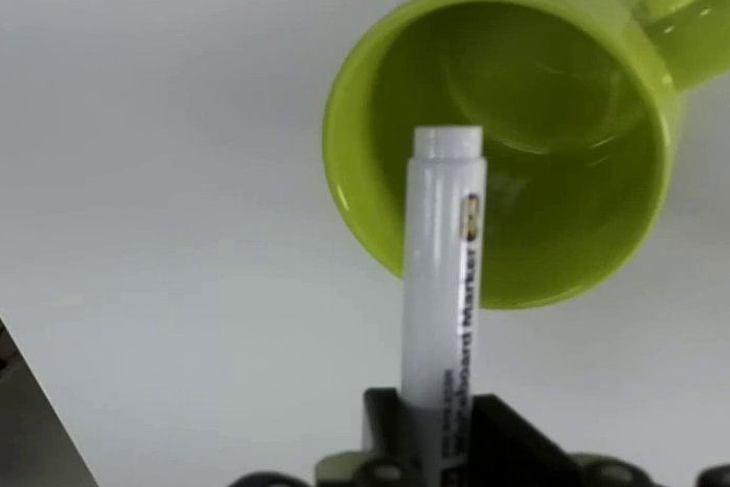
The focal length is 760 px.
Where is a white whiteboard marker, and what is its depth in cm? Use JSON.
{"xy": [441, 285], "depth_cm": 15.1}
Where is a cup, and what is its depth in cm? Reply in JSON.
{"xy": [560, 214], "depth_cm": 23.0}
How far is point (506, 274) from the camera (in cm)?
21.4
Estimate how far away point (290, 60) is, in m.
0.300
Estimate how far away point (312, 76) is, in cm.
30.0
